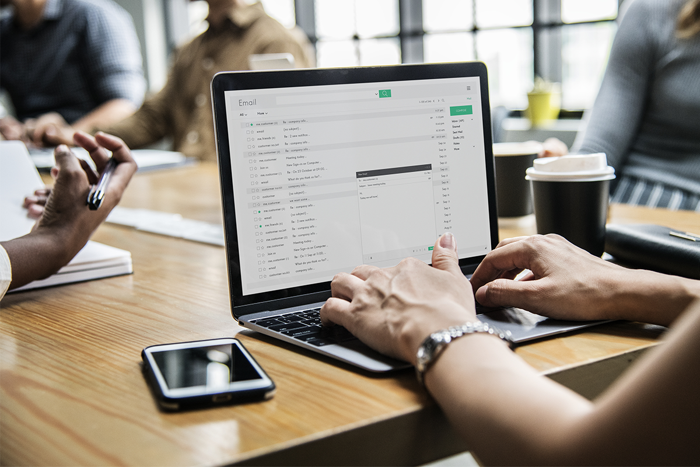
Is the laptop at pixel x=351, y=188 more than 10 cm wide, edge to edge?
Yes.
The white plastic cup lid at pixel x=571, y=168 — real length (centimeters)? Use a full sentence.
In the real world, the longest dimension of the white plastic cup lid at pixel x=571, y=168 is about 9.4 cm.
Tell me the width of the paper coffee cup at pixel x=573, y=198 in the real world. Measure in centimeters. Use a full sentence.
The real width of the paper coffee cup at pixel x=573, y=198 is roughly 9.1 cm.
depth of the paper coffee cup at pixel x=573, y=198
Measure in centimeters. Use a full sentence.
The depth of the paper coffee cup at pixel x=573, y=198 is 104.7 cm.
